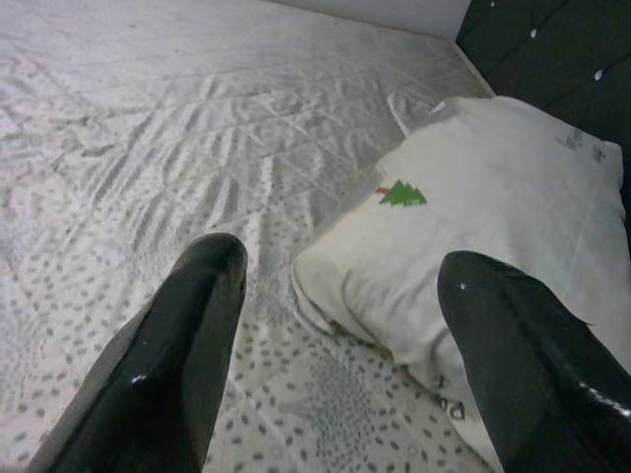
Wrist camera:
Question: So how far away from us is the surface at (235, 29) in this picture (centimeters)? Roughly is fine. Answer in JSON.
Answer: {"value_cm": 99}

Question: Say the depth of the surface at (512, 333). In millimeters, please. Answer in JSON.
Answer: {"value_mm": 72}

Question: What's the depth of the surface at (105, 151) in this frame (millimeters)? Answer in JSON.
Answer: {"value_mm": 560}

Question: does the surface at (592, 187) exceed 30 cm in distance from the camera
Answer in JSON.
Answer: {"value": true}

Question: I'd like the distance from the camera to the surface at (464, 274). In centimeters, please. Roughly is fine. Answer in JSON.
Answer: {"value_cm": 9}

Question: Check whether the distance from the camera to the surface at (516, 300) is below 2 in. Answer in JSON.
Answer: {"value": false}

